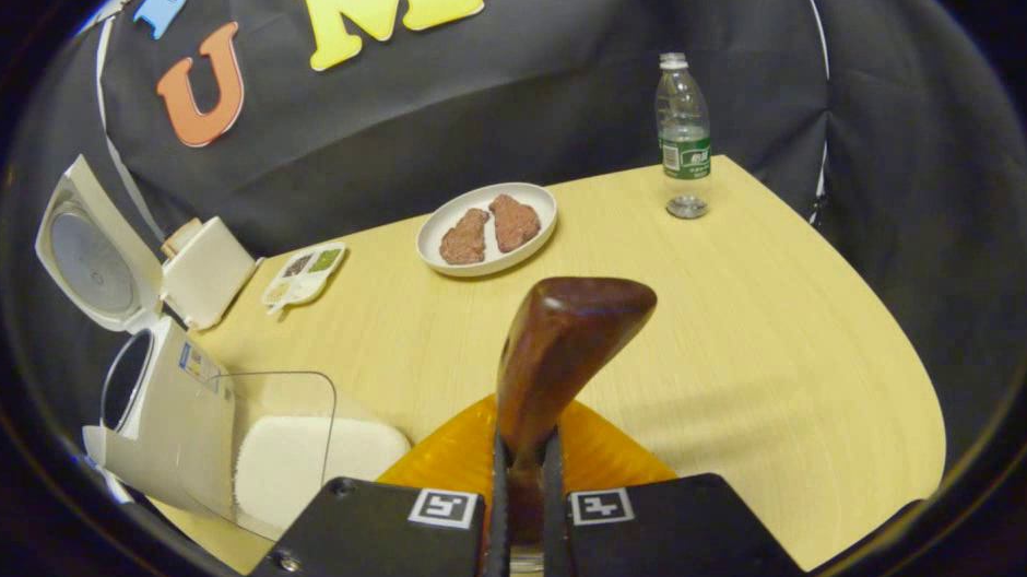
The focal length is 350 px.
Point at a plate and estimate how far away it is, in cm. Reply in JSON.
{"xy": [524, 192], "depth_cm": 52.2}
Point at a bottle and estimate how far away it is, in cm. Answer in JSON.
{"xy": [680, 107], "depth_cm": 31.4}
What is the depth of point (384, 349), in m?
0.361
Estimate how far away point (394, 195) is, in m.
0.677
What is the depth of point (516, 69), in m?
0.538
